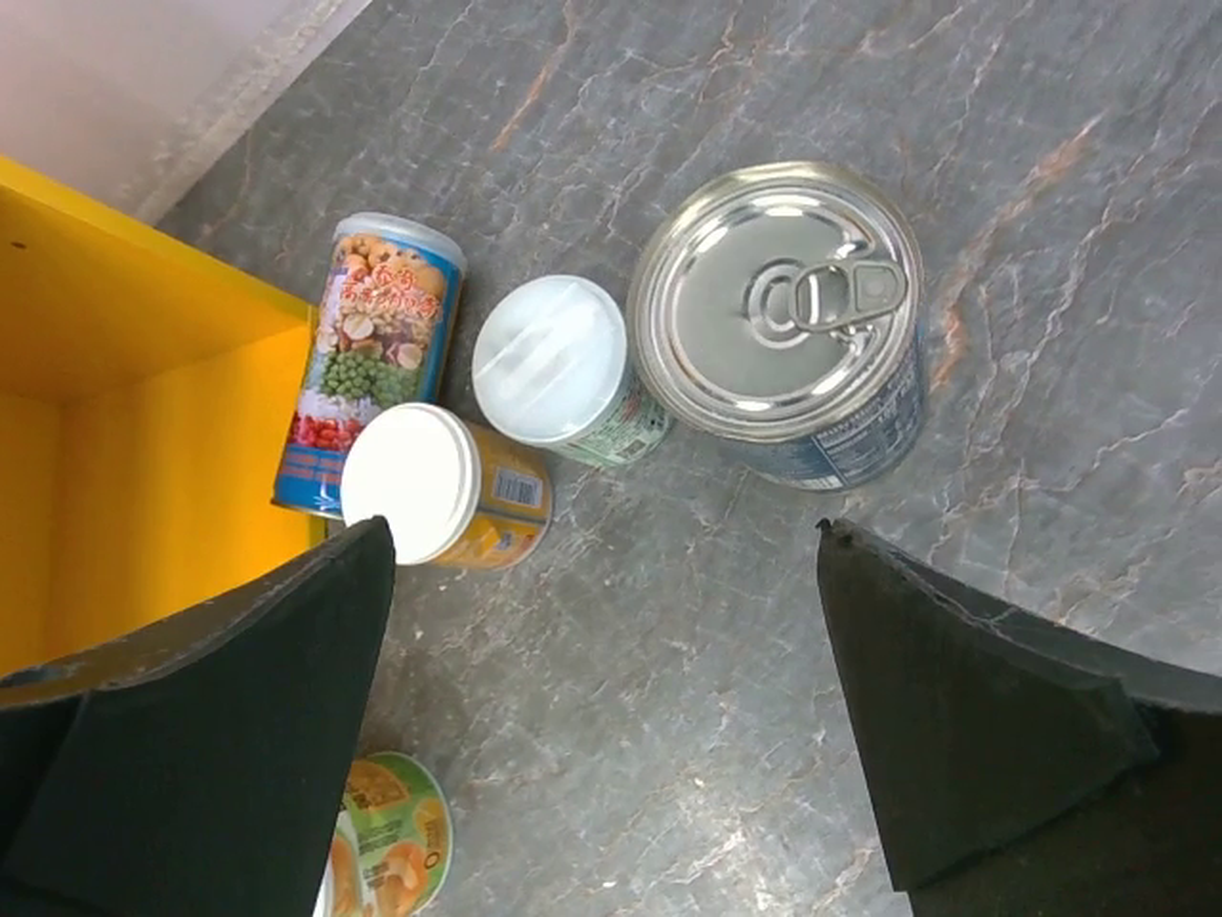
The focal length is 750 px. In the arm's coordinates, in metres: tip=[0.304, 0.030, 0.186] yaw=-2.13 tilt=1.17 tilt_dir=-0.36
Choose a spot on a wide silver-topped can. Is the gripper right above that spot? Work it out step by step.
Wide silver-topped can: pixel (779, 306)
Where the gripper would land: (782, 595)
Offset right in the image ≈ 0.025 m
Offset up in the image ≈ 0.076 m
Image right, in the arm's axes = (cos(yaw), sin(yaw)) = (cos(-2.13), sin(-2.13)) = (-0.531, -0.848)
Image up, in the arm's axes = (-sin(yaw), cos(yaw)) = (0.848, -0.531)
Move = offset right × image right + offset up × image up = 0.025 × (-0.531, -0.848) + 0.076 × (0.848, -0.531) = (0.051, -0.062) m
New position = tip + move = (0.304, 0.030) + (0.051, -0.062) = (0.355, -0.032) m
Distance to move = √(0.051² + (-0.062)²) = 0.080 m
Lined up (within 0.02 m)? 0.080 ≥ 0.02, so no
